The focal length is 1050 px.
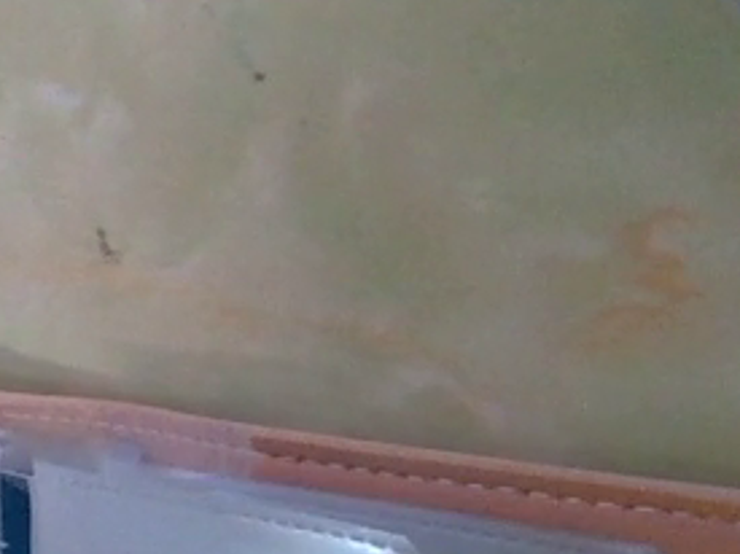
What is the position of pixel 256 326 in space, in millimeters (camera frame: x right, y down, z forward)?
(-13, 6, 118)

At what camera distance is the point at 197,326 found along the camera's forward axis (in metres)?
0.123

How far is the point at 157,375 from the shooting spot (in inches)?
4.97

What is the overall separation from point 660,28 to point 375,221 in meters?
0.033

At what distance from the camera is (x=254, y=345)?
0.119m

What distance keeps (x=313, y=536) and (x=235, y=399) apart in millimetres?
18

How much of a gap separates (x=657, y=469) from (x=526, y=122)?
3.4 centimetres

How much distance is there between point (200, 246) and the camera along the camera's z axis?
0.400 ft

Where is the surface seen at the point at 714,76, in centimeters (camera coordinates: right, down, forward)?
(2.9, -1.7, 9.4)

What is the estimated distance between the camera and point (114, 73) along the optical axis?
0.128m

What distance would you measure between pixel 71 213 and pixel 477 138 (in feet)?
0.185

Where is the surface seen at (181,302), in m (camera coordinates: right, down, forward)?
(-0.023, 0.003, 0.124)

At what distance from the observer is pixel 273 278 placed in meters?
0.117

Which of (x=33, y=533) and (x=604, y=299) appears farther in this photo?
(x=33, y=533)

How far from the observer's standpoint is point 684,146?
95 millimetres

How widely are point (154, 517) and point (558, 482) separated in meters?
0.050

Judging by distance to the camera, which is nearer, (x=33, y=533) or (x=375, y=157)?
(x=375, y=157)

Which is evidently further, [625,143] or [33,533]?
[33,533]

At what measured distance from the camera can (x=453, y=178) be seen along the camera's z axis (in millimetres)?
106

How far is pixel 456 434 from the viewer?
10.7 cm
